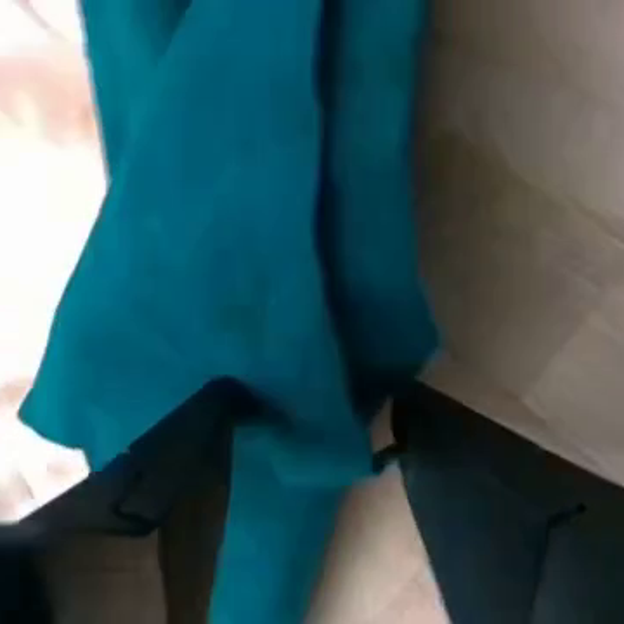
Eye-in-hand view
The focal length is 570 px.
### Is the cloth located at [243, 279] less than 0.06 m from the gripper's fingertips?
yes

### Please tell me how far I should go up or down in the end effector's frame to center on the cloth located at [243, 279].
up by 0.020 m

